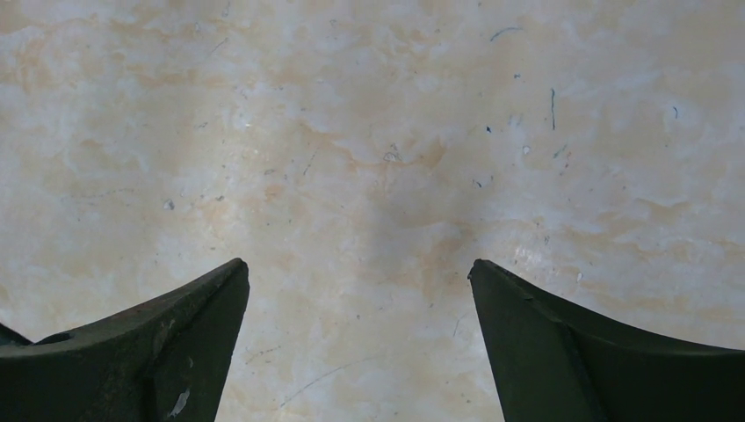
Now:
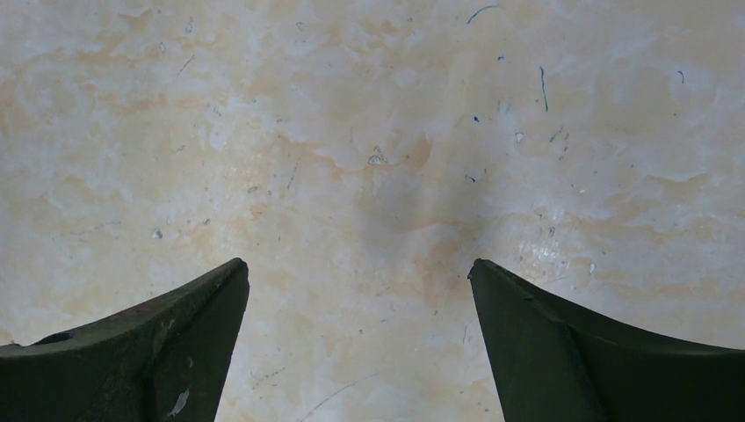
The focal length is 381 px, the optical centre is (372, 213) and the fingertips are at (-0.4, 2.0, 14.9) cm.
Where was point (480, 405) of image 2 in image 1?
[463, 396]
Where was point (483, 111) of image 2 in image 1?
[496, 122]
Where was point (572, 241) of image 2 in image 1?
[564, 250]
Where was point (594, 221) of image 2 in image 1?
[585, 235]
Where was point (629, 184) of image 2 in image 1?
[620, 203]
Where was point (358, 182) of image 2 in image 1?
[373, 176]
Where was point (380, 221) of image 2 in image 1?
[389, 215]
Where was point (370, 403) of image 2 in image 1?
[359, 387]
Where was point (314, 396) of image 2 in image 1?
[306, 375]
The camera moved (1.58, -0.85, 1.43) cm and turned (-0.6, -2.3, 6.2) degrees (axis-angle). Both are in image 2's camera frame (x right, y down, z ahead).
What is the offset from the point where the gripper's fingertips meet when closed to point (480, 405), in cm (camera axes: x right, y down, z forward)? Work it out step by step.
In image 1: (463, 396)
Lens distortion: small
With the camera's turn undone = (463, 396) rotated by (0.6, 2.3, -6.2) degrees = (498, 381)
Shift in y = 381 - 405 = -24 px
Pixels from centre = 381 - 213 = 168 px
Depth = (focal length × move down - pixels from centre × move ahead) / shift = (381 × (-0.85) - 168 × 1.43) / (-24) = (-323.85 - 240.24) / (-24) = -564.09 / (-24) = 23.5 cm
Right of the camera ≈ 6.7 cm
Down from the camera ≈ 12.0 cm
Offset = (right, down, depth) - fingertips = (6.7, 12.0, 23.5) - (-0.4, 2.0, 14.9) = (7.1, 10.0, 8.6) cm
Between the fingers? no
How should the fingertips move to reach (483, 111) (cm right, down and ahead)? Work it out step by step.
In image 1: (496, 122)
Lens distortion: small
With the camera's turn undone = (496, 122) rotated by (0.6, 2.3, -6.2) degrees = (502, 103)
Shift in x = 502 - 483 = 19 px
Pixels from centre = 502 - 372 = 130 px
Depth = (focal length × move right - pixels from centre × move ahead) / shift = (381 × 1.58 - 130 × 1.43) / 19 = (601.98 - 185.9) / 19 = 416.08 / 19 = 21.9 cm
Right of the camera = (x - centre x) × depth / focal length = (483 - 372) × 21.9 / 381 = 6.4 cm
Down from the camera = (y - centre y) × depth / focal length = (111 - 213) × 21.9 / 381 = -5.9 cm
Offset = (right, down, depth) - fingertips = (6.4, -5.9, 21.9) - (-0.4, 2.0, 14.9) = (6.8, -7.9, 7.0) cm
Between the fingers? no
